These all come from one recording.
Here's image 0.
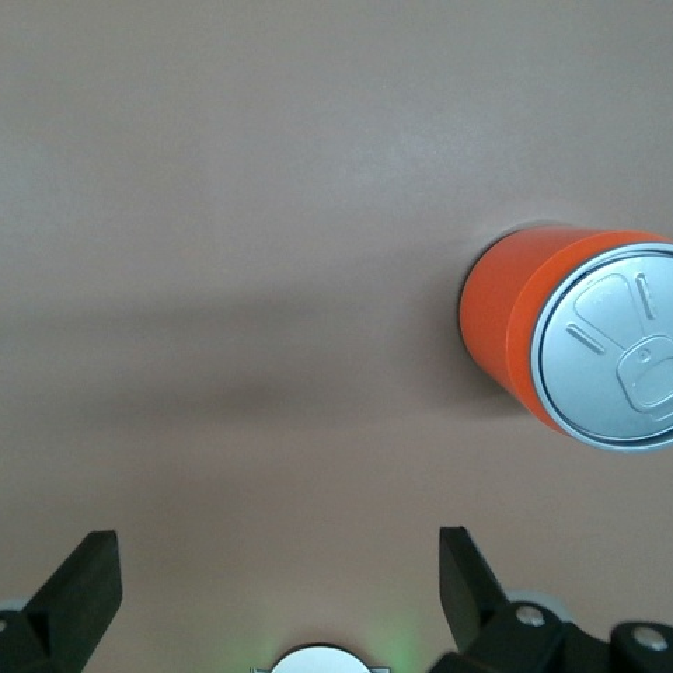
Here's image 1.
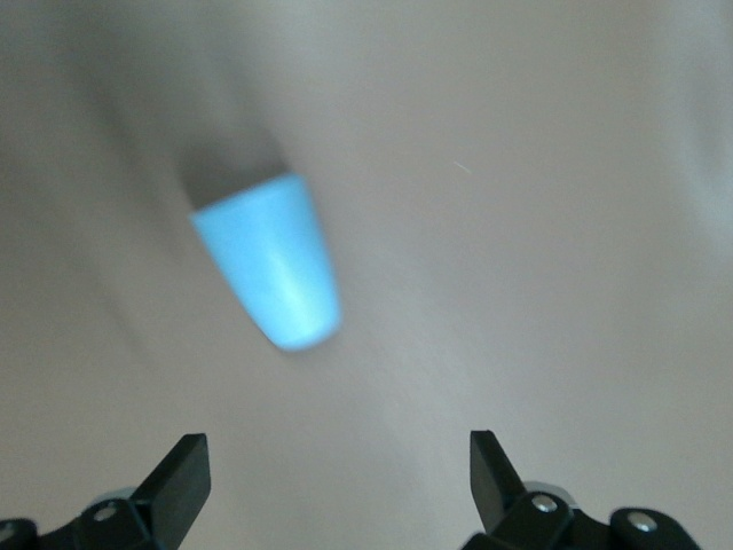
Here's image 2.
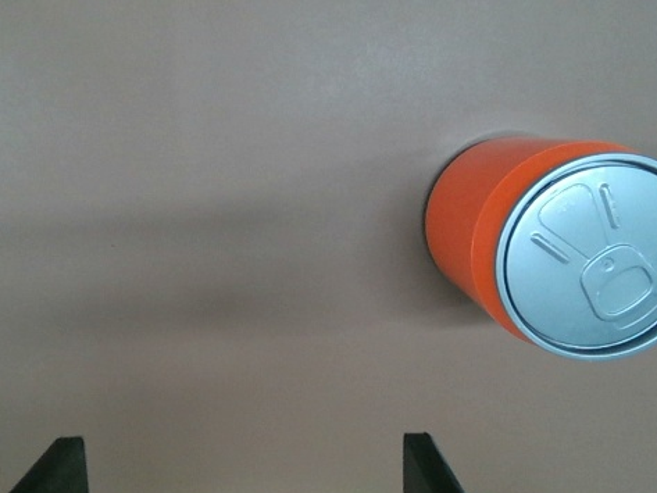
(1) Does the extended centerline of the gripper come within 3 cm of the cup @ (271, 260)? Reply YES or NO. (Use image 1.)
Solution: NO.
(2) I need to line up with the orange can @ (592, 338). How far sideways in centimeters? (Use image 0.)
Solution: Maybe 22.4 cm right.
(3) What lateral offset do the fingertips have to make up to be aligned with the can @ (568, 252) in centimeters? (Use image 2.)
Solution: Estimate: 23.5 cm right.
